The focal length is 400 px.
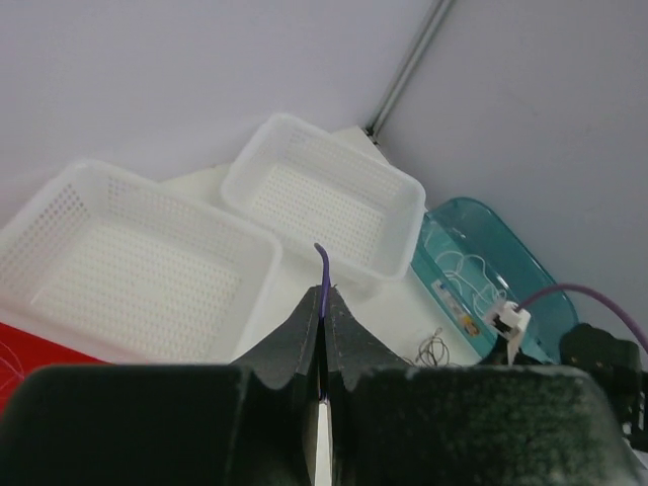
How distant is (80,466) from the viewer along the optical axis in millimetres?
29

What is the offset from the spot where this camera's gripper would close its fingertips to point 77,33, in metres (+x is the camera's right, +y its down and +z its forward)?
(-0.272, -0.277, 0.316)

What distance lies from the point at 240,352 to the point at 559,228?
0.682 meters

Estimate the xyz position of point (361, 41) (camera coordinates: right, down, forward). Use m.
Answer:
(0.099, -0.416, 0.764)

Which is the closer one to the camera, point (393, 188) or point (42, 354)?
point (42, 354)

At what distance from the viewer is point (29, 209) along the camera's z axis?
547 mm

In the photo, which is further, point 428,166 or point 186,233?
point 428,166

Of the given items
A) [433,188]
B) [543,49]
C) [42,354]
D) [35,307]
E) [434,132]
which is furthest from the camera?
[433,188]

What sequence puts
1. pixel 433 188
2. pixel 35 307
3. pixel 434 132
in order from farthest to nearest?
pixel 433 188, pixel 434 132, pixel 35 307

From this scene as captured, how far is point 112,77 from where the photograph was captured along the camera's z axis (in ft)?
1.760

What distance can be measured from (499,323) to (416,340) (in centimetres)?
27.9

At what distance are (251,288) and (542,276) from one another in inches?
24.48

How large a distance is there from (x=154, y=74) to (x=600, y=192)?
78.8 centimetres

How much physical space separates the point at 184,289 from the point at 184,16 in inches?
15.80

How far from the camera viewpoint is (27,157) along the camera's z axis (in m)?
0.569

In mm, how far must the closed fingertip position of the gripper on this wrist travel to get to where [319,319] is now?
42

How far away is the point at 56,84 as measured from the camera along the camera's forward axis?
19.75 inches

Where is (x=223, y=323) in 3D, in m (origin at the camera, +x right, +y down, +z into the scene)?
(-0.145, 0.115, 0.652)

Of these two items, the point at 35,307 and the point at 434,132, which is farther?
the point at 434,132

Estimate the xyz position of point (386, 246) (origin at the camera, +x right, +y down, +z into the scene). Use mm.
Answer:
(151, -14, 807)

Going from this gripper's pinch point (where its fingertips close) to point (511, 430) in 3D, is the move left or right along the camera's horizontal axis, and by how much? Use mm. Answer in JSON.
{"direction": "right", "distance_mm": 17}

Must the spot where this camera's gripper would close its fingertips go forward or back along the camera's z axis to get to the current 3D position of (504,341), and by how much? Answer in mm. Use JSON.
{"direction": "forward", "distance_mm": 335}

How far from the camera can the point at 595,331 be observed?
425 mm

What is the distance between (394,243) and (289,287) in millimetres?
229

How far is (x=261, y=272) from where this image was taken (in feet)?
2.104

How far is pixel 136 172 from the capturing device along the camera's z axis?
2.344 ft

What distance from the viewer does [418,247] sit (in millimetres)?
773
